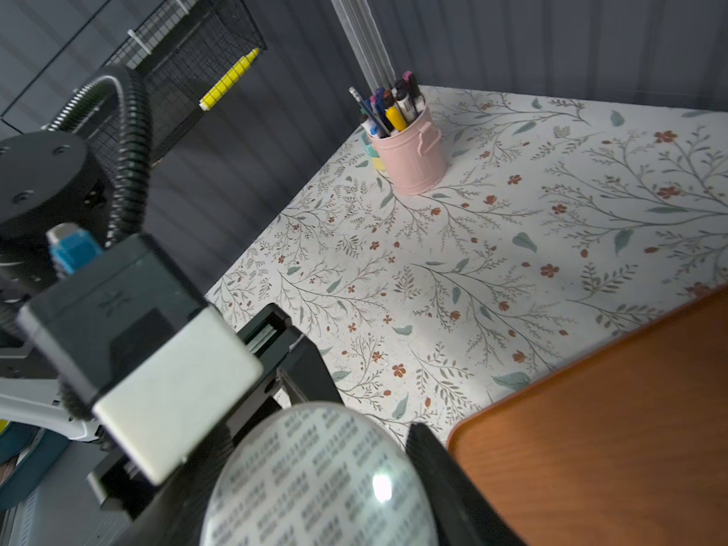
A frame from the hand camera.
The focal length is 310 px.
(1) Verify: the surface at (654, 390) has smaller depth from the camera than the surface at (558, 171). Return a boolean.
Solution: true
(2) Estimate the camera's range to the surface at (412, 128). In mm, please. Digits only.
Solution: 435
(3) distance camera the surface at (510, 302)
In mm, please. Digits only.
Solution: 375
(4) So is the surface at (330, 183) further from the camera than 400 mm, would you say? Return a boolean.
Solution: true
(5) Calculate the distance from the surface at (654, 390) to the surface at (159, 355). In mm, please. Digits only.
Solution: 367
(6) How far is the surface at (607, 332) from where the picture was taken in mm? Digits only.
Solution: 323
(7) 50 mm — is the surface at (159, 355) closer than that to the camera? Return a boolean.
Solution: false
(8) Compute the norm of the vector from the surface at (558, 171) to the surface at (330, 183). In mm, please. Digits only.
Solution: 402
